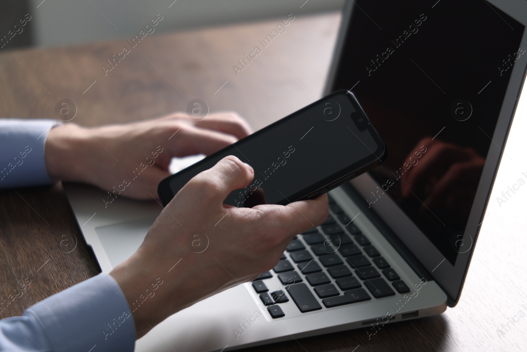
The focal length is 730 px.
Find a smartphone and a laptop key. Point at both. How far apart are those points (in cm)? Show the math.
Smartphone: pixel (298, 153), depth ≈ 49.5 cm
Laptop key: pixel (347, 298), depth ≈ 46.6 cm
Difference across the image ≈ 9.7 cm
Depth difference = 49.5 − 46.6 = 2.9 cm
Distance = √(difference across the image² + depth difference²) = √(9.7² + 2.9²) = 10.1 cm
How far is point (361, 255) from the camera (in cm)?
50.3
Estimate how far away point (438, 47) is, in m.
0.486
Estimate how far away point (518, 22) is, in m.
0.426
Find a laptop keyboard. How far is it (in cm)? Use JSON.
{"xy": [329, 269], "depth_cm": 48.9}
